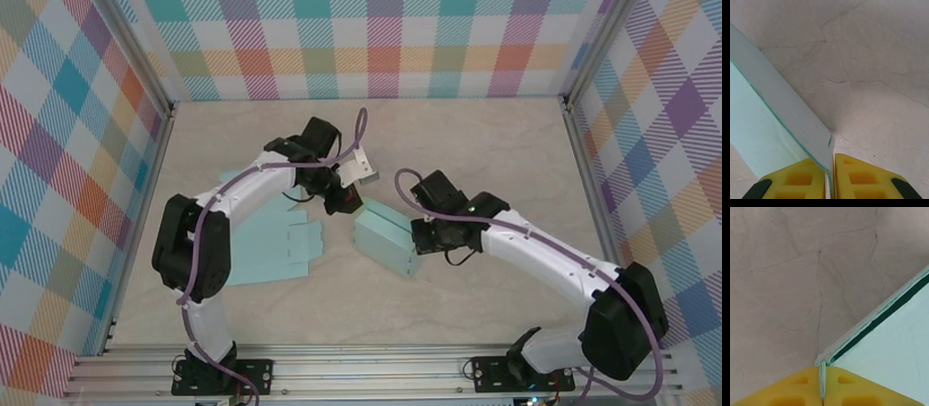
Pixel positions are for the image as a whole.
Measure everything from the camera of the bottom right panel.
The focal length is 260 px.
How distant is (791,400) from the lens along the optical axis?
0.073 metres

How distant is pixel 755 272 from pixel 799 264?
3.6 cm

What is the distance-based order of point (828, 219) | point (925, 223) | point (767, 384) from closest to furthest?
point (767, 384), point (828, 219), point (925, 223)

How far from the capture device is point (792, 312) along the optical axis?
204mm

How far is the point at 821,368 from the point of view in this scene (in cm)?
8.8

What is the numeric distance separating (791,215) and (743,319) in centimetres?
9.4

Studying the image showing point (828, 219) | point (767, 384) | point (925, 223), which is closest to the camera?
point (767, 384)

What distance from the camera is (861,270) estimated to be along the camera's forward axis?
0.220 m

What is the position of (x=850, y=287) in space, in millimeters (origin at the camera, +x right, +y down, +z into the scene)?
(17, -17, 217)

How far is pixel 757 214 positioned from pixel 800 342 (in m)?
0.110

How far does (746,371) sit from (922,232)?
0.195 metres

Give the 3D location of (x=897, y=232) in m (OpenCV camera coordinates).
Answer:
(0.062, -0.067, 0.231)

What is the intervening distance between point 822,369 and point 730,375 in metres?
0.128

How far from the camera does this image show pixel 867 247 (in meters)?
0.224

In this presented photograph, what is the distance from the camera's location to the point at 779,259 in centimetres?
20.6

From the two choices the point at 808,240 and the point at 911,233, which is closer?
the point at 808,240

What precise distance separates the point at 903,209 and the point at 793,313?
14.1cm

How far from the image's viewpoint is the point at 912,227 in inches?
9.25

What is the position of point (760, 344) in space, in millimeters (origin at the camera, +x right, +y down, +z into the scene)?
(-53, 29, 197)

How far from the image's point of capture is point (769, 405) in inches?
2.76

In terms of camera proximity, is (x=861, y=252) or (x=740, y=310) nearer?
(x=740, y=310)

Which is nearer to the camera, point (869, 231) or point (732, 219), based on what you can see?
point (732, 219)

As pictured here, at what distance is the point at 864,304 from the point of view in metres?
0.218
